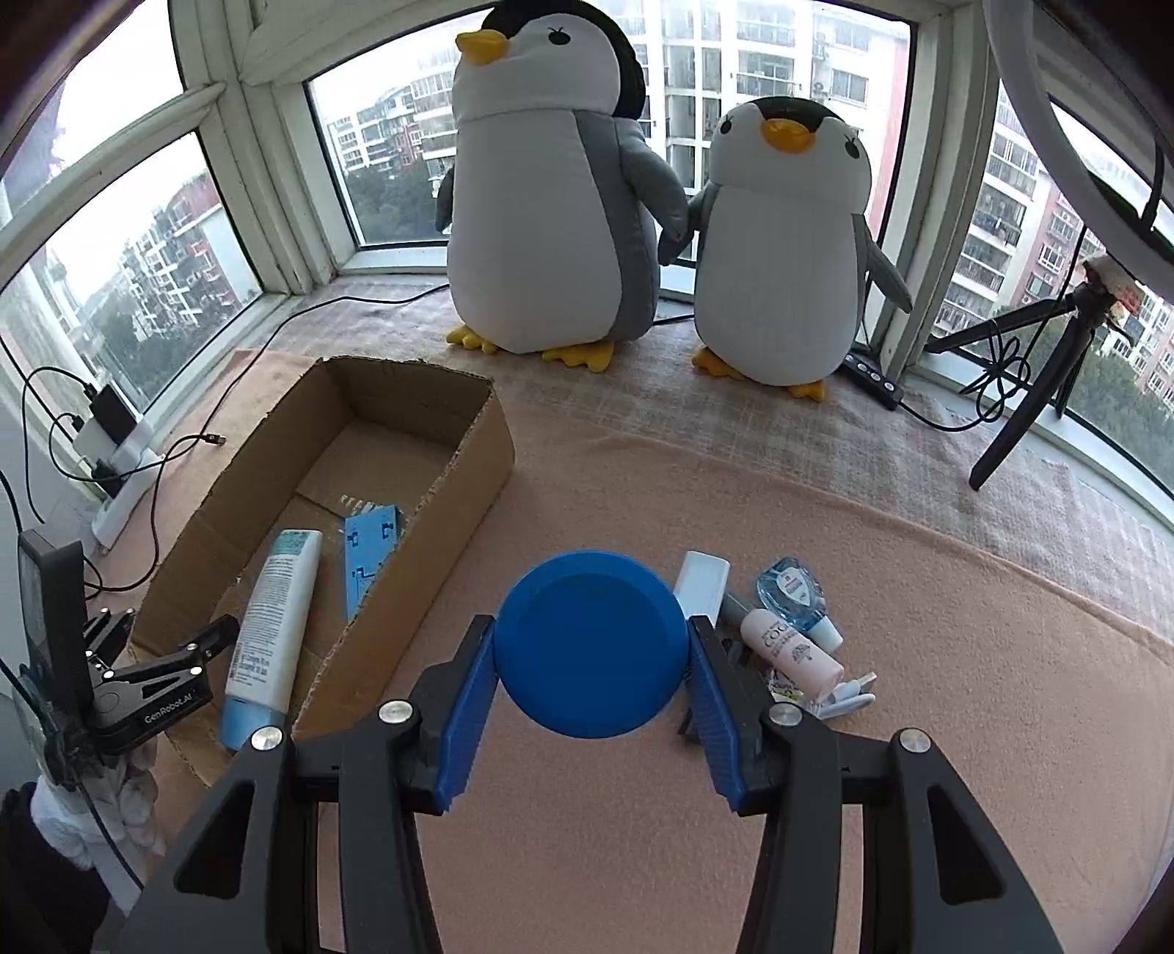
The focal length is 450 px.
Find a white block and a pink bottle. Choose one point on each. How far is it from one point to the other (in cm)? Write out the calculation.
White block: at (701, 584), depth ≈ 19.8 cm
Pink bottle: at (789, 654), depth ≈ 17.7 cm
Difference in the image plane ≈ 4.7 cm
Depth difference = 19.8 - 17.7 = 2.1 cm
Straight-line distance = sqrt(difference in the image plane^2 + depth difference^2) = sqrt(4.7^2 + 2.1^2) = 5.1 cm
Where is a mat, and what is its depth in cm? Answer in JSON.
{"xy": [734, 845], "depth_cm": 15.8}
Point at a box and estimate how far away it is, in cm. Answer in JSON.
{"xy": [470, 485], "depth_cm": 23.2}
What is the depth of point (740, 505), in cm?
25.8
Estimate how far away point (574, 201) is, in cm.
24.6
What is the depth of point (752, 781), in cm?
6.3
